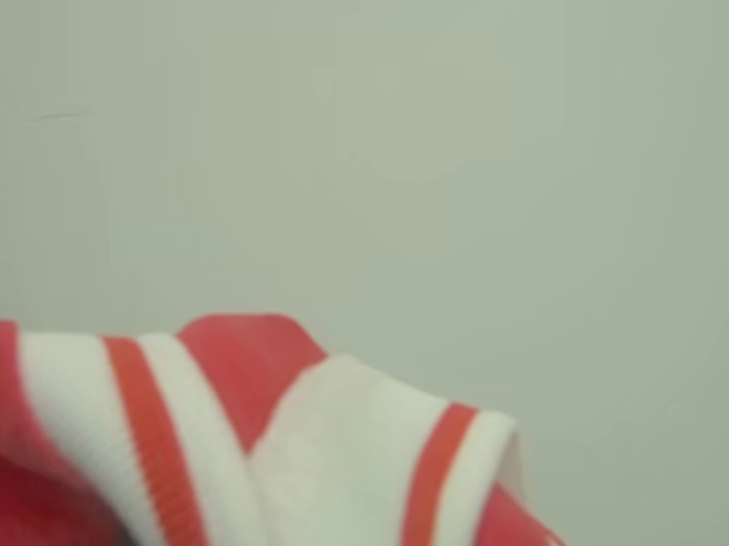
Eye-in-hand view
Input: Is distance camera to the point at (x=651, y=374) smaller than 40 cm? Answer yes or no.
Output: No
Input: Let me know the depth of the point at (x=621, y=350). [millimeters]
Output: 741 mm
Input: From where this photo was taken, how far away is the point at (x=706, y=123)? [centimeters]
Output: 73.3 cm
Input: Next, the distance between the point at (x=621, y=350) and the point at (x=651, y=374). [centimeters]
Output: 3.2 cm
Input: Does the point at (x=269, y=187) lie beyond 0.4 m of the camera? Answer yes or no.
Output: Yes
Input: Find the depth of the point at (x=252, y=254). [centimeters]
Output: 82.0 cm
